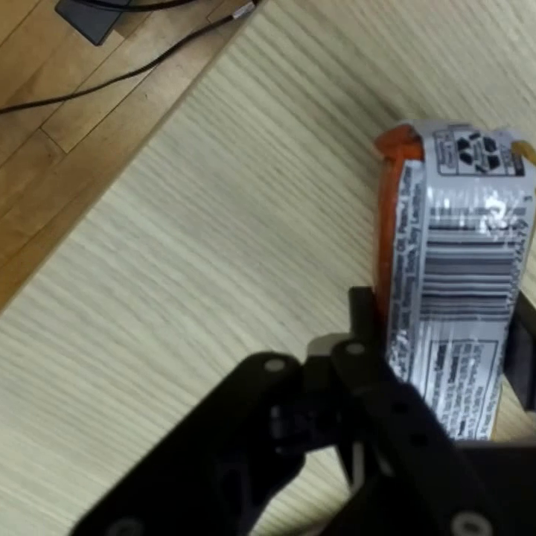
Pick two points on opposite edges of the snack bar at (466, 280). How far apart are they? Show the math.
Real size ≈ 3.7 cm
Edges: (377, 279), (520, 281)
Size in the image = √((520 - 377)² + (281 - 279)²) = 143 px
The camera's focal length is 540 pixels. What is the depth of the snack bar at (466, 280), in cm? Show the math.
Depth = focal length × real size / size in the image = 540 × 3.7 / 143 = 14.0 cm
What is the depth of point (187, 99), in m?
0.181
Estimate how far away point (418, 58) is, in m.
0.177
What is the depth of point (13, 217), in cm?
96.6
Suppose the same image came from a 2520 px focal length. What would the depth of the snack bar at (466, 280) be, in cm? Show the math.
Depth = focal length × real size / size in the image = 2520 × 3.7 / 143 = 65.2 cm
